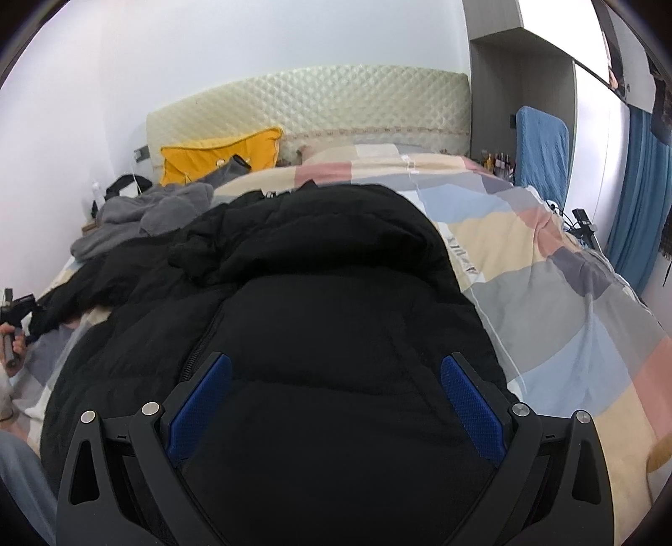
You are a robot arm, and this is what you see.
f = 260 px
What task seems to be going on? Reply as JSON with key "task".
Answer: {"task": "folding a black jacket on a bed"}
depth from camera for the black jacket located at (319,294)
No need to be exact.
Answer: about 27 centimeters
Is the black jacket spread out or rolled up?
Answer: The black jacket is spread out on the bed.
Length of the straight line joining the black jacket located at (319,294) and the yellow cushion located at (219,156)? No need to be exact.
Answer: about 107 centimeters
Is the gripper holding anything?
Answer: No, its jaws are open and don't appear to be gripping anything.
